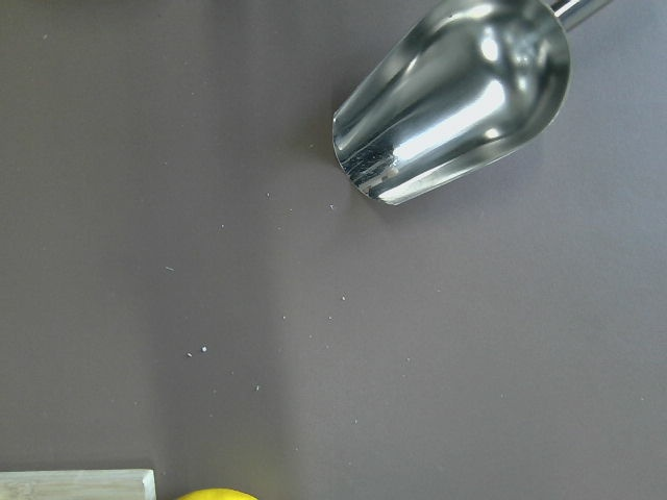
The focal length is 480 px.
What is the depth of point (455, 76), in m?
0.293
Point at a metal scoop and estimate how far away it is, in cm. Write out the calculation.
Position in the image: (453, 99)
Opposite edges: (414, 27), (529, 140)
Apparent span = sqrt((529 - 414)^2 + (140 - 27)^2) = 161 px
Real span: about 9.8 cm
Depth = focal length * real span / apparent span = 480 * 9.8 / 161 = 29.2 cm
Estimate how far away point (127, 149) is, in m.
0.325
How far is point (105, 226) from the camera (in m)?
0.329
